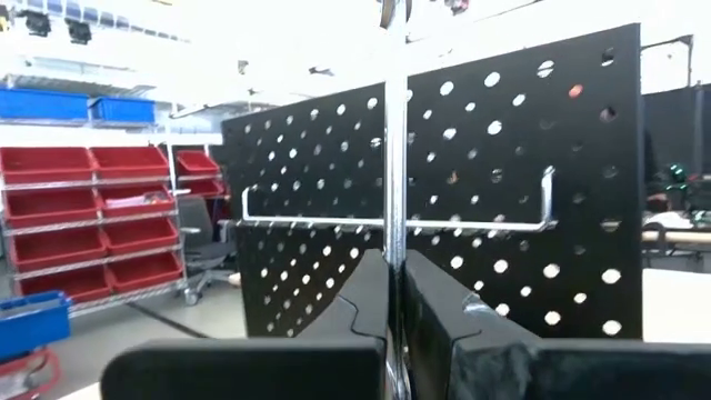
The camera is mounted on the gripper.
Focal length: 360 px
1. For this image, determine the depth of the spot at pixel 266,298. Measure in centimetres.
32.7 centimetres from the camera.
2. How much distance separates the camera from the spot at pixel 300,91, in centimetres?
Looks like 405.5 centimetres.
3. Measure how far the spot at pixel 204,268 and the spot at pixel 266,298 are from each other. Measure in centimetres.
My estimate is 372.5 centimetres.
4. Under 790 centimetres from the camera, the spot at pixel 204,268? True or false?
True
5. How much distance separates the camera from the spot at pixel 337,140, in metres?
Maybe 0.258 metres.
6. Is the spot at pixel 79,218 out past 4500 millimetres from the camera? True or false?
False
